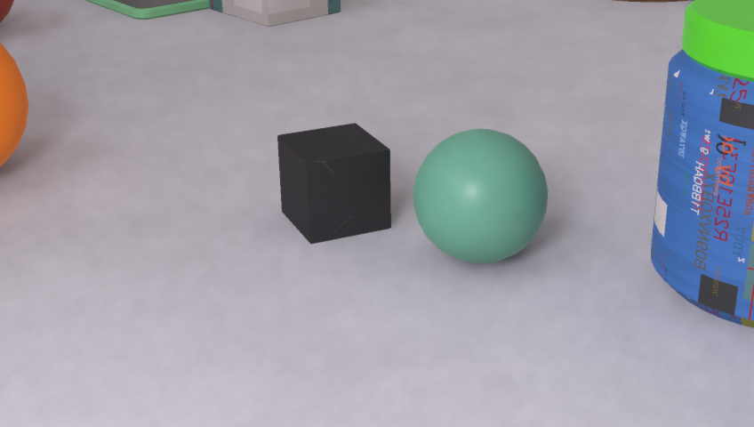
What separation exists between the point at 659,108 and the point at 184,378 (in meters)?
0.329

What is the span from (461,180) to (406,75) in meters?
0.264

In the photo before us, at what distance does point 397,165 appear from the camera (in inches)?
19.15

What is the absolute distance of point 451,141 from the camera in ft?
1.237

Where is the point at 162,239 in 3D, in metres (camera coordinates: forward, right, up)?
(0.416, -0.085, -0.010)

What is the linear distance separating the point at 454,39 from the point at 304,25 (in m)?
0.112

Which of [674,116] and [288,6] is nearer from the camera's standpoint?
[674,116]

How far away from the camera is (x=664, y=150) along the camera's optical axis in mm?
357

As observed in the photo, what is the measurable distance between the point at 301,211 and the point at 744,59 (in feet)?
0.574

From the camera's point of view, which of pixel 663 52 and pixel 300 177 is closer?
pixel 300 177

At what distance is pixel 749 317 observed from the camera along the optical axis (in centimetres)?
33.8

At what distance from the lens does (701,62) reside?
33.1 centimetres

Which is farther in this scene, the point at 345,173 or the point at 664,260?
the point at 345,173

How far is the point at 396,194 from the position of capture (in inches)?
17.89

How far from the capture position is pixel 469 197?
1.193 feet

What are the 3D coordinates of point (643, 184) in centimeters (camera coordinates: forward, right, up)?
(45.9, 11.6, 1.3)

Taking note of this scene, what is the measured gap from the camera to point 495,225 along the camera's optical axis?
36.5 centimetres

